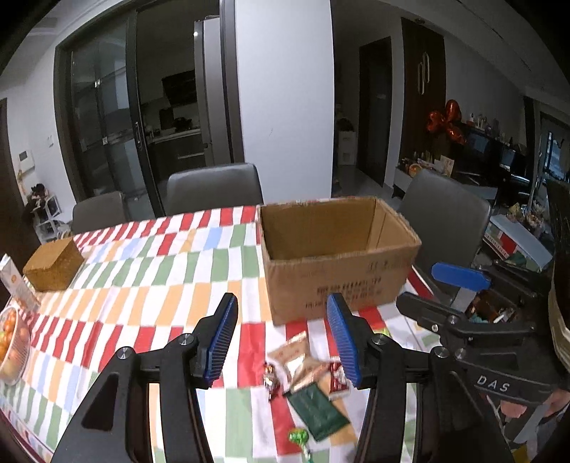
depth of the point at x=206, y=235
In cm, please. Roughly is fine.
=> 58
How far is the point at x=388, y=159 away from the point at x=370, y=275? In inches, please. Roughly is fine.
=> 105
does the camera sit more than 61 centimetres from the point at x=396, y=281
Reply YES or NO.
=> NO
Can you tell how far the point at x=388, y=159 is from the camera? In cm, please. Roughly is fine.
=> 240
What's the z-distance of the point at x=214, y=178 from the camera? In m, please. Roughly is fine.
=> 0.77
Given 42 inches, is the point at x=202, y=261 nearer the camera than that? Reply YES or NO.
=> YES
